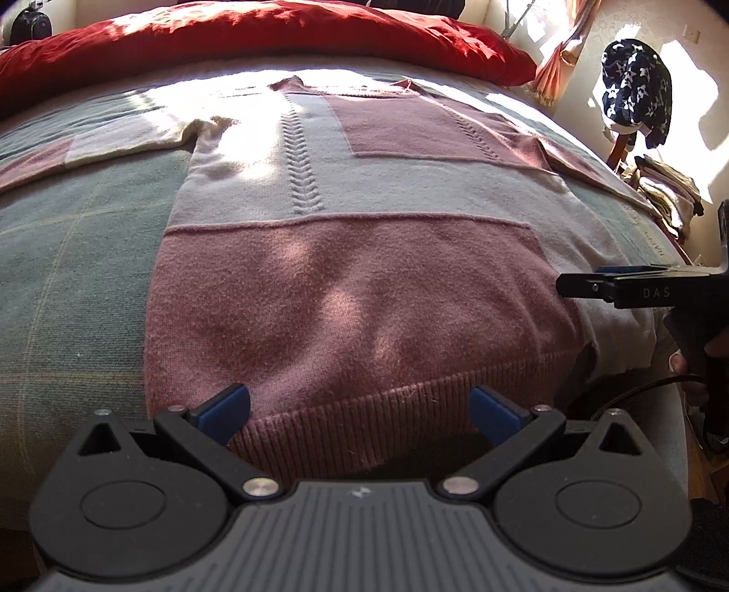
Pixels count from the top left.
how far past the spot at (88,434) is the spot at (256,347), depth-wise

103 millimeters.

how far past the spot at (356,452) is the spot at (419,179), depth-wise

130 millimeters.

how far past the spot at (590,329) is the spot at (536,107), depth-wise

1483 millimeters.

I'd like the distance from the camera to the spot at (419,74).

647 millimeters.

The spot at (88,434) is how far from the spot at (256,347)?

106 millimeters.

